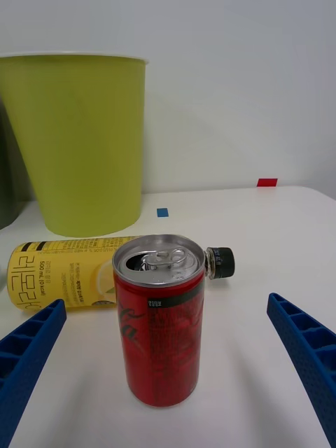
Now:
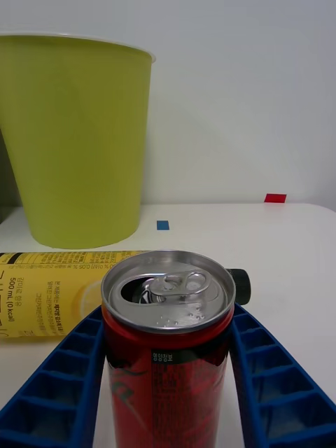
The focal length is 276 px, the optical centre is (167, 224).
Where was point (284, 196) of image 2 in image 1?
[275, 180]
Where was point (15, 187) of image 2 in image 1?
[26, 183]
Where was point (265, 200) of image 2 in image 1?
[257, 185]
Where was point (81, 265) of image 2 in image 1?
[95, 249]
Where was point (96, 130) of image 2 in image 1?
[99, 132]
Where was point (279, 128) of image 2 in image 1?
[268, 116]
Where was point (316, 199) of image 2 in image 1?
[305, 182]
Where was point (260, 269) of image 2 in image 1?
[247, 248]
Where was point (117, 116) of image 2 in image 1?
[117, 119]
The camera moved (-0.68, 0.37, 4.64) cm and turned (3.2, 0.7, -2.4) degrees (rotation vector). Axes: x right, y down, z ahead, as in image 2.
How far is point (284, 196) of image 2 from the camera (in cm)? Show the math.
In image 1: (275, 180)
Lens distortion: small
Corrected for the turn = (275, 180) rotated by (-3.2, -0.7, 2.4) degrees = (272, 200)
Shift in x = 272 - 284 = -12 px
Pixels from centre = 272 - 167 = 105 px
Depth = (focal length × move right - pixels from centre × move ahead) / shift = (276 × (-0.68) - 105 × 4.64) / (-12) = (-187.68 - 487.2) / (-12) = -674.88 / (-12) = 56.2 cm
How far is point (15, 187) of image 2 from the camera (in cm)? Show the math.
In image 1: (26, 183)
Lens distortion: small
Corrected for the turn = (26, 183) rotated by (-3.2, -0.7, 2.4) degrees = (24, 193)
Shift in x = 24 - 15 = 9 px, too small to triangulate
Depth by eye ≈ 47.8 cm
